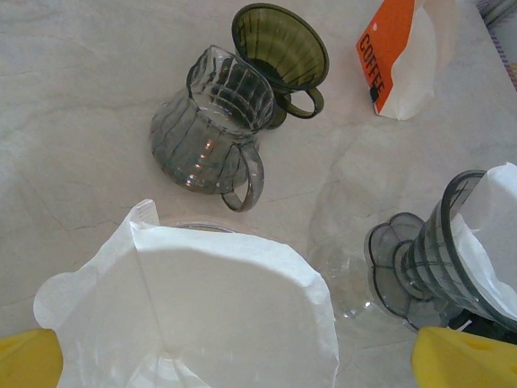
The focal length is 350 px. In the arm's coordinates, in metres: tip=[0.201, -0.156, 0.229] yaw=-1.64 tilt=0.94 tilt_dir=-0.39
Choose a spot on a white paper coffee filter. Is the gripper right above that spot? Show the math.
White paper coffee filter: pixel (185, 327)
Where the gripper would land: (158, 359)
Gap right in the picture ≈ 0.012 m
Gap up in the picture ≈ 0.016 m
Picture right, in the arm's axes = (cos(yaw), sin(yaw)) = (cos(-1.64), sin(-1.64)) = (-0.069, -0.998)
Picture up, in the arm's axes = (-sin(yaw), cos(yaw)) = (0.998, -0.069)
Move = gap right × picture right + gap up × picture up = 0.012 × (-0.069, -0.998) + 0.016 × (0.998, -0.069) = (0.015, -0.013) m
Target = tip + move = (0.201, -0.156) + (0.015, -0.013) = (0.216, -0.169) m
Length of the move = √(0.015² + (-0.013)²) = 0.01985 m
Lined up (within 0.02 m)? 0.01985 < 0.02, so yes
